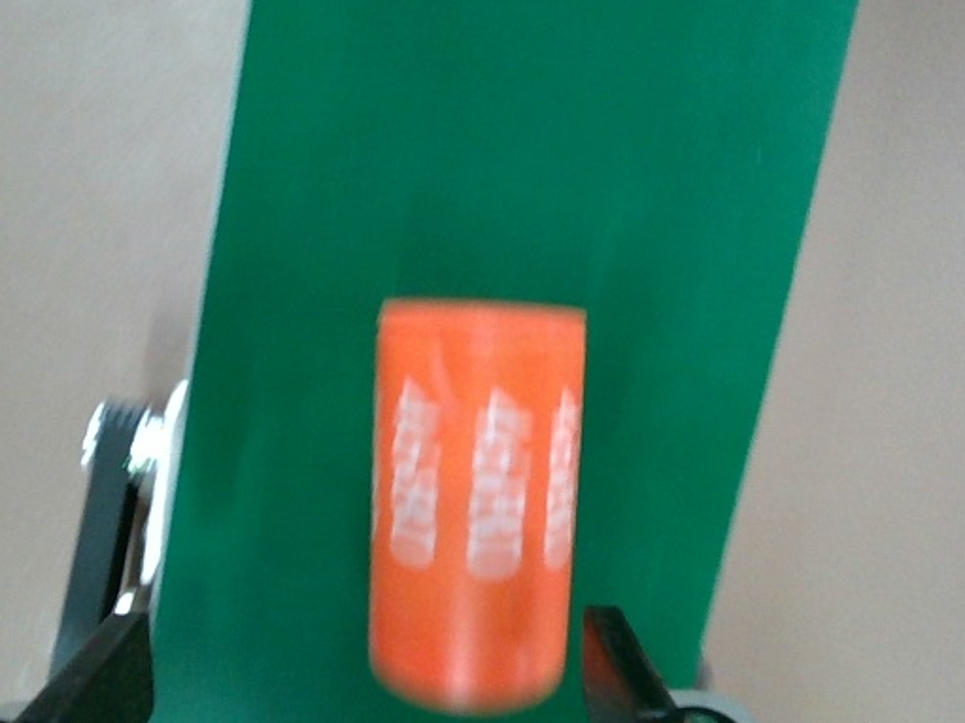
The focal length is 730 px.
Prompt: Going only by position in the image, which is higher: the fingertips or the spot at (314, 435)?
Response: The spot at (314, 435)

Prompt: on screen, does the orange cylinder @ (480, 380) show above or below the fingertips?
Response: Above

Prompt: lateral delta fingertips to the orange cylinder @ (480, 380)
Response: Right: 2.3 cm

